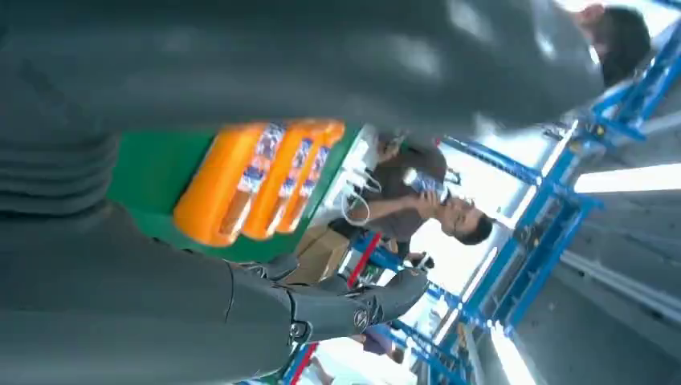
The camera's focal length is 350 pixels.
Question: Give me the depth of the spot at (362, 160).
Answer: 109.6 cm

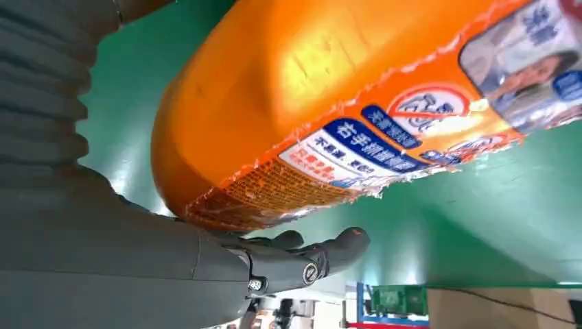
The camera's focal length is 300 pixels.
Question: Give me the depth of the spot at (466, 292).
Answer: 61.5 cm

